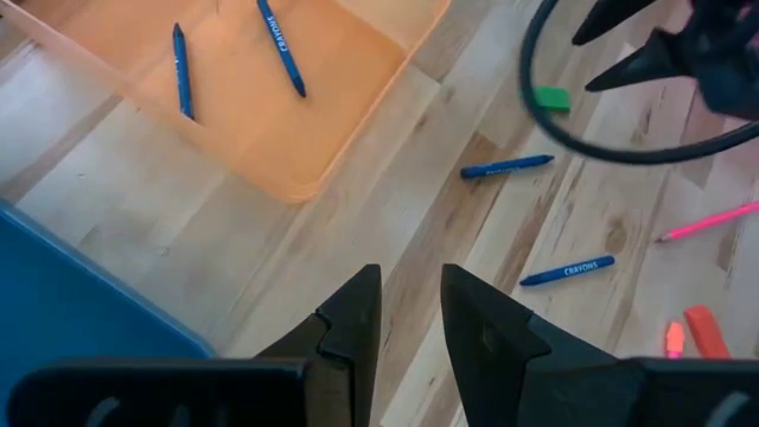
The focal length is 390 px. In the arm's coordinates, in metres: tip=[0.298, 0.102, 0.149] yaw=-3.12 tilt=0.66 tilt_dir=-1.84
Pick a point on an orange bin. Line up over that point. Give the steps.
Orange bin: pixel (280, 135)
Spot straight below the gripper: (346, 309)
Gap right in the image ≈ -0.051 m
Gap up in the image ≈ 0.124 m
Image right, in the arm's axes = (cos(yaw), sin(yaw)) = (cos(-3.12), sin(-3.12)) = (-1.000, -0.022)
Image up, in the arm's axes = (-sin(yaw), cos(yaw)) = (0.022, -1.000)
Move = gap right · image right + gap up · image up = -0.051 · (-1.000, -0.022) + 0.124 · (0.022, -1.000) = (0.054, -0.123) m
New position = tip + move = (0.298, 0.102) + (0.054, -0.123) = (0.352, -0.021) m
Distance to move = √(0.054² + (-0.123)²) = 0.134 m
Lined up before the move (within 0.02 m)? 0.134 ≥ 0.02, so no
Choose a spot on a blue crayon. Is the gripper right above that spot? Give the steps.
Blue crayon: pixel (584, 267)
Spot straight below the gripper: (346, 309)
Gap right in the image ≈ 0.192 m
Gap up in the image ≈ 0.034 m
Image right, in the arm's axes = (cos(yaw), sin(yaw)) = (cos(-3.12), sin(-3.12)) = (-1.000, -0.022)
Image up, in the arm's axes = (-sin(yaw), cos(yaw)) = (0.022, -1.000)
Move = gap right · image right + gap up · image up = 0.192 · (-1.000, -0.022) + 0.034 · (0.022, -1.000) = (-0.191, -0.038) m
New position = tip + move = (0.298, 0.102) + (-0.191, -0.038) = (0.107, 0.064) m
Distance to move = √((-0.191)² + (-0.038)²) = 0.195 m
Lined up (within 0.02 m)? 0.195 ≥ 0.02, so no
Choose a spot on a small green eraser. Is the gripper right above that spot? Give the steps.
Small green eraser: pixel (552, 96)
Spot straight below the gripper: (346, 309)
Gap right in the image ≈ 0.181 m
Gap up in the image ≈ 0.187 m
Image right, in the arm's axes = (cos(yaw), sin(yaw)) = (cos(-3.12), sin(-3.12)) = (-1.000, -0.022)
Image up, in the arm's axes = (-sin(yaw), cos(yaw)) = (0.022, -1.000)
Move = gap right · image right + gap up · image up = 0.181 · (-1.000, -0.022) + 0.187 · (0.022, -1.000) = (-0.177, -0.191) m
New position = tip + move = (0.298, 0.102) + (-0.177, -0.191) = (0.121, -0.089) m
Distance to move = √((-0.177)² + (-0.191)²) = 0.260 m
Lined up (within 0.02 m)? 0.260 ≥ 0.02, so no
